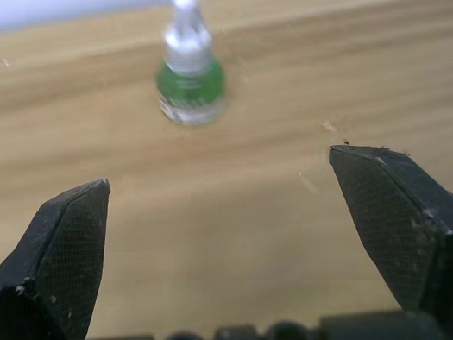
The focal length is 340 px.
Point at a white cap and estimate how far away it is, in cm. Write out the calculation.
Pixel: (189, 58)
Opposite edges: (164, 34), (208, 32)
Apparent size = √((208 − 164)² + (34 − 32)²) = 44 px
Real size ≈ 2.4 cm
Distance = focal length × real size ÷ apparent size = 340 × 2.4 ÷ 44 = 18.5 cm
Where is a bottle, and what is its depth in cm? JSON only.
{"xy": [189, 81], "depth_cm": 19.0}
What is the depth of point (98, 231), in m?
0.092
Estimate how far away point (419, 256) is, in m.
0.064
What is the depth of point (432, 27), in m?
0.247
